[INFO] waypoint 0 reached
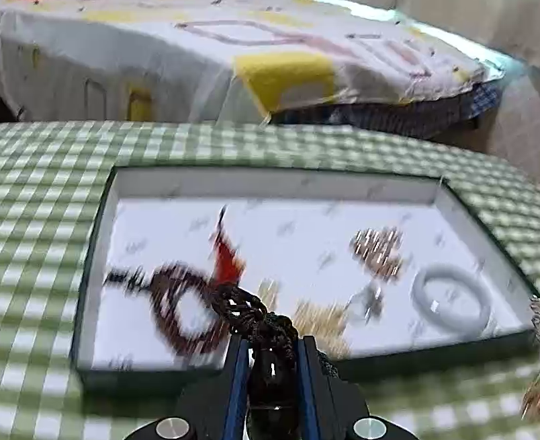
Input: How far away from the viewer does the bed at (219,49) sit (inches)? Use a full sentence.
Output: The distance from the camera to the bed at (219,49) is 23.8in.
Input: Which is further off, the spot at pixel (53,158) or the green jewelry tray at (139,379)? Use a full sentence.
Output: Of the spot at pixel (53,158) and the green jewelry tray at (139,379), the more remote from the camera is the spot at pixel (53,158).
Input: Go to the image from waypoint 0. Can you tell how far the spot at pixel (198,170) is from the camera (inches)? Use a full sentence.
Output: From where the picture was taken, the spot at pixel (198,170) is about 14.1in away.
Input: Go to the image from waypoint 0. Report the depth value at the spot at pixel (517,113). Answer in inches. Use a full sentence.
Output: Seen from the camera, the spot at pixel (517,113) lies at a depth of 58.9in.
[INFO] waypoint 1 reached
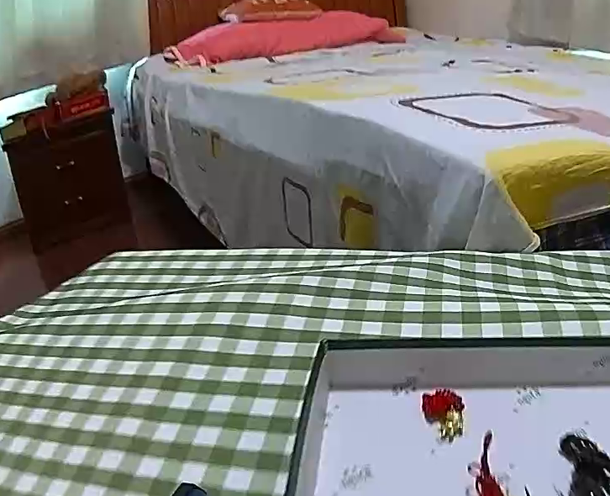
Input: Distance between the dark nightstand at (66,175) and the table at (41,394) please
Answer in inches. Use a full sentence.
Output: In the real scene, the dark nightstand at (66,175) and the table at (41,394) are separated by 68.2in, point to point.
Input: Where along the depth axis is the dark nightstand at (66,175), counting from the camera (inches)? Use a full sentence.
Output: In this image, the depth of the dark nightstand at (66,175) is roughly 73.3in.
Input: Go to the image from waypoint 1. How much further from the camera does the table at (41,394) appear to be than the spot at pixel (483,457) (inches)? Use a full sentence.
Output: Depth-wise, the table at (41,394) exceeds the spot at pixel (483,457) by 4.1in.
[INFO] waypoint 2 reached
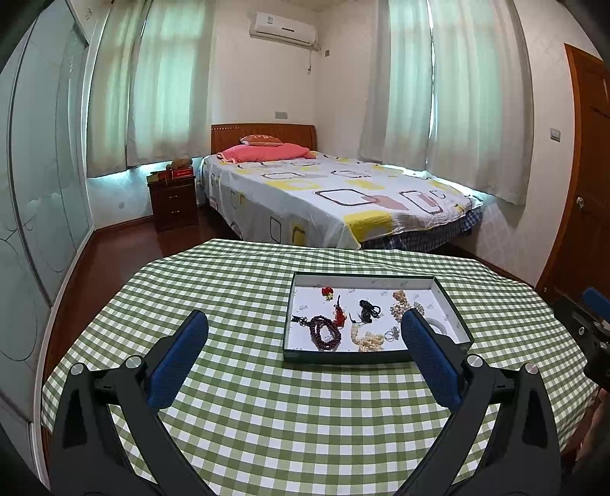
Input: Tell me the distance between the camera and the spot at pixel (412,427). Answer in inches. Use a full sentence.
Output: In camera coordinates, the spot at pixel (412,427) has a depth of 8.5in.
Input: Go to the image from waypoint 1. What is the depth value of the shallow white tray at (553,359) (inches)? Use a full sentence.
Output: The shallow white tray at (553,359) is at a depth of 11.0in.
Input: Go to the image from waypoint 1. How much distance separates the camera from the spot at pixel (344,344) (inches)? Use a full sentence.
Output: Looking through the camera, the spot at pixel (344,344) is about 11.8in away.
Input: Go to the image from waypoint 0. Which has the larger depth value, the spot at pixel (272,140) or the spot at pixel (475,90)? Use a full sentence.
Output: Out of the spot at pixel (272,140) and the spot at pixel (475,90), the one further from the camera is the spot at pixel (475,90).
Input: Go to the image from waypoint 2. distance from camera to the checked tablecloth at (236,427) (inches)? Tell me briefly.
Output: The depth of the checked tablecloth at (236,427) is 8.7in.
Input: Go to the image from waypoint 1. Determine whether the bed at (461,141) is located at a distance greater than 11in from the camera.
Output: Yes
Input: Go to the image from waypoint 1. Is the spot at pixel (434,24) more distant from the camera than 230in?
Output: No
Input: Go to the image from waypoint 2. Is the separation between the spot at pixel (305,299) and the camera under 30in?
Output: Yes
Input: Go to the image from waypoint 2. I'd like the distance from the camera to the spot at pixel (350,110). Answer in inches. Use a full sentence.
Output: The distance between the lens and the spot at pixel (350,110) is 89.7in.
